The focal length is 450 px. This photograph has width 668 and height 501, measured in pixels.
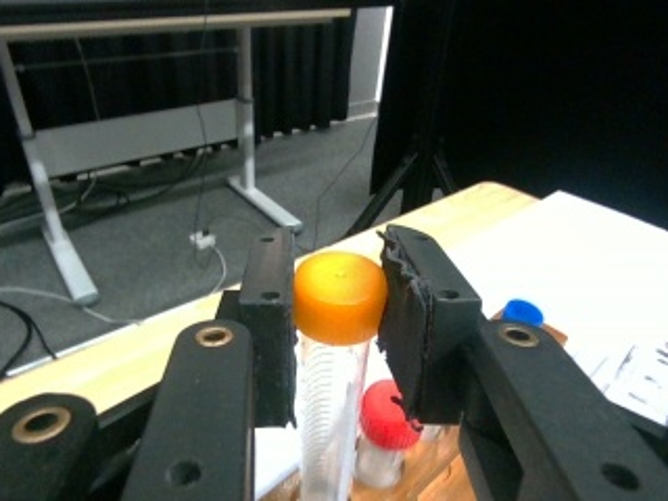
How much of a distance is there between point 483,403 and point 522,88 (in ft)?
4.38

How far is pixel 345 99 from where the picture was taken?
2.55m

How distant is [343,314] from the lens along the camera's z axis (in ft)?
0.29

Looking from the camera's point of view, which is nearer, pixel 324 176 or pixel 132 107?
pixel 132 107

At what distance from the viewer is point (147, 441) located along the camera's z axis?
0.05 metres

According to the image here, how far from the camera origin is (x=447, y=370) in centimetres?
7.9

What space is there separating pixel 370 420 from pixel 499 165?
1347 mm

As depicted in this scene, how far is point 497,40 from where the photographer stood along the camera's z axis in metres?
1.26

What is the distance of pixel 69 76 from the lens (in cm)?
153.2

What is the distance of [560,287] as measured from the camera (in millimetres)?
439

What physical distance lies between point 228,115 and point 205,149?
0.58 metres

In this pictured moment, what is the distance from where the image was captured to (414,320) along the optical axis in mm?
81

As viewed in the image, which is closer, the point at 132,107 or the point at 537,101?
the point at 537,101

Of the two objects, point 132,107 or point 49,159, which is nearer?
point 49,159

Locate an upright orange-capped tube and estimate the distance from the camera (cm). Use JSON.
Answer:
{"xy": [339, 297], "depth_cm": 9.0}

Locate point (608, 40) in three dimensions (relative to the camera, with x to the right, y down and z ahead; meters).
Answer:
(0.593, -0.456, 1.030)

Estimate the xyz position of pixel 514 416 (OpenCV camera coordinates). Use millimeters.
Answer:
(23, 21, 60)

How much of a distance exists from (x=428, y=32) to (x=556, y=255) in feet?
3.52
